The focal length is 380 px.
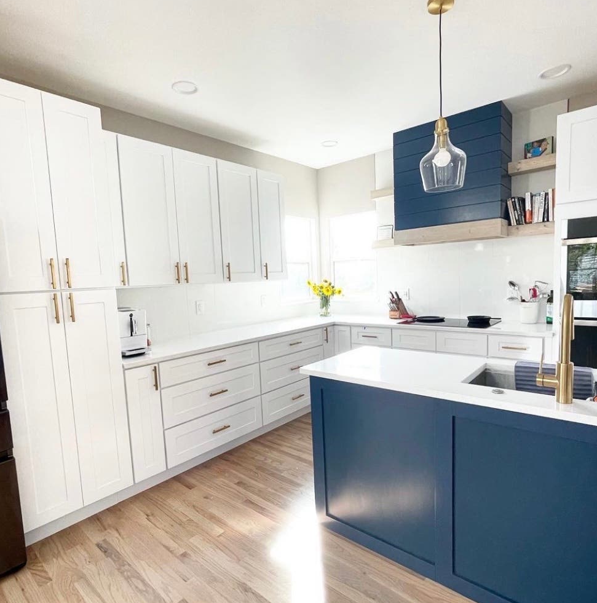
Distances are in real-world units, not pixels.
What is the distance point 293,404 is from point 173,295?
1.46m

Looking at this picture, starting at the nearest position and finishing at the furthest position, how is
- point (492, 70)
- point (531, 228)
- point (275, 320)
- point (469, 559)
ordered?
point (469, 559)
point (492, 70)
point (531, 228)
point (275, 320)

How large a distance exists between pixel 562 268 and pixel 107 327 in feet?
9.82

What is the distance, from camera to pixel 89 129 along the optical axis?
86.5 inches

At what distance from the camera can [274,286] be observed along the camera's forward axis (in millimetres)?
4252

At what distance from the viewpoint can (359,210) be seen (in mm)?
4452

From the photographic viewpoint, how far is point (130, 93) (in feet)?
8.65

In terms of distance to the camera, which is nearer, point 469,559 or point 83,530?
point 469,559

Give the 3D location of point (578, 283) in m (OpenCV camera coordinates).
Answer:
(1.87, -0.11, 2.58)

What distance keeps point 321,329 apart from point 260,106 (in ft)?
6.75

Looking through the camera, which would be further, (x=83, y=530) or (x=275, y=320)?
(x=275, y=320)

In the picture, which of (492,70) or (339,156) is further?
(339,156)

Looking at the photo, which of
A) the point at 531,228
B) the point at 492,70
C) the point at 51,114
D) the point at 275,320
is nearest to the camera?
the point at 51,114

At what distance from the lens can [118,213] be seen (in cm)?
244

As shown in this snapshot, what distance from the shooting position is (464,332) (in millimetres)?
3194

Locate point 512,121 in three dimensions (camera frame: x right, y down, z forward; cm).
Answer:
(182, -153, 335)

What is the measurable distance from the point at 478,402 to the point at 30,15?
2595 mm

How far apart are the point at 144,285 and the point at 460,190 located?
104 inches

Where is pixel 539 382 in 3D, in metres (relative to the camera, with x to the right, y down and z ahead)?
(0.82, 0.28, 1.30)

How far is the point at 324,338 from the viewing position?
3894mm

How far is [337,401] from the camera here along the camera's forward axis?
186 centimetres

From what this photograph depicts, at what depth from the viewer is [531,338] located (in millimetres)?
2918

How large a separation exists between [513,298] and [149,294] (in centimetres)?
312
